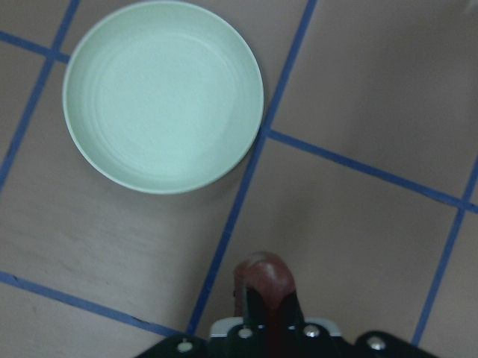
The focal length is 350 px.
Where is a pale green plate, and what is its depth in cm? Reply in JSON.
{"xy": [163, 89], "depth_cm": 36.9}
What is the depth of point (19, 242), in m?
0.359
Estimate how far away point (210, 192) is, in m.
0.374
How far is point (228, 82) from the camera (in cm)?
37.3
